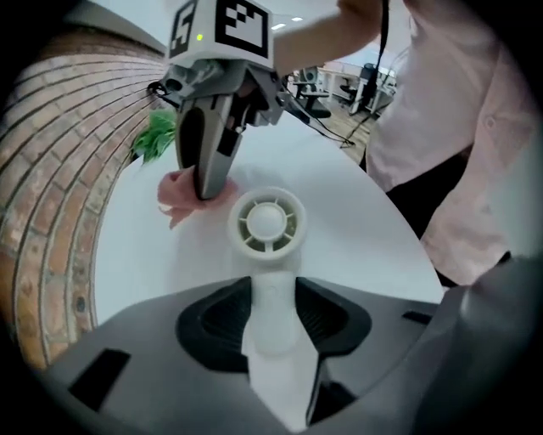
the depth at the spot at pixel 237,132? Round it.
About 0.10 m.
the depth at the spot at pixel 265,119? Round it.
About 0.13 m.
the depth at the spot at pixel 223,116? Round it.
About 0.08 m.
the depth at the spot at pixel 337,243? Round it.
About 0.13 m.
